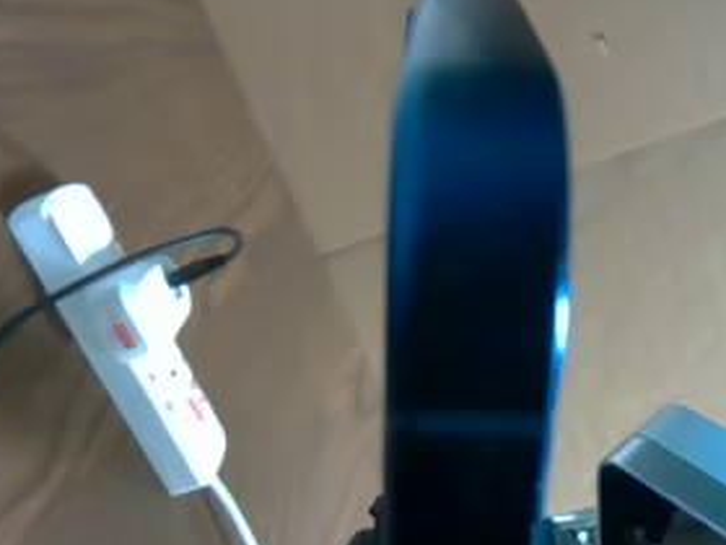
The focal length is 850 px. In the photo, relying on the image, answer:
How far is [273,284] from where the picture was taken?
0.831 m

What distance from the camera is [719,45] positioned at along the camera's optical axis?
0.786m

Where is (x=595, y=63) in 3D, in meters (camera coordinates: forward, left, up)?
(0.823, -0.232, 0.208)

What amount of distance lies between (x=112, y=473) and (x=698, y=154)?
62.9cm

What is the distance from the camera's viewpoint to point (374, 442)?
0.937m

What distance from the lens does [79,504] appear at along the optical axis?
0.481m

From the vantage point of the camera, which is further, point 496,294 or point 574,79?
point 574,79

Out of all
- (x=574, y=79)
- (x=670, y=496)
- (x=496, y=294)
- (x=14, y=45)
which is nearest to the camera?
(x=496, y=294)

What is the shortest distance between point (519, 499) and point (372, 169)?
2.864 ft

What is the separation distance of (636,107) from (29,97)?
0.559m

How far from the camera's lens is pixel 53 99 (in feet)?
1.937

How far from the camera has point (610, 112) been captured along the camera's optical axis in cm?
83.7

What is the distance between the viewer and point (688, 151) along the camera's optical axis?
0.832 m

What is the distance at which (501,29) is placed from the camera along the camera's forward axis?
0.065m

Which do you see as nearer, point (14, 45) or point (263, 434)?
point (14, 45)

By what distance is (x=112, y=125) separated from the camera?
652mm

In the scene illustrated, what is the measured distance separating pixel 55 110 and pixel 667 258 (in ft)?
2.015

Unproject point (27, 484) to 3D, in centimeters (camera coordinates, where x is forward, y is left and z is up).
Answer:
(45.3, 17.2, -11.0)

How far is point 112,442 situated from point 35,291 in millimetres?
101

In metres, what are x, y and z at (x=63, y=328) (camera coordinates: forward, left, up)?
(0.519, 0.176, -0.033)

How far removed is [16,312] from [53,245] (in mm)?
43

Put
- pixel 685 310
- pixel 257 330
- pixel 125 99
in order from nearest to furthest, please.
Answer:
1. pixel 125 99
2. pixel 257 330
3. pixel 685 310

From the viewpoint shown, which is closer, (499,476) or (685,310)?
(499,476)
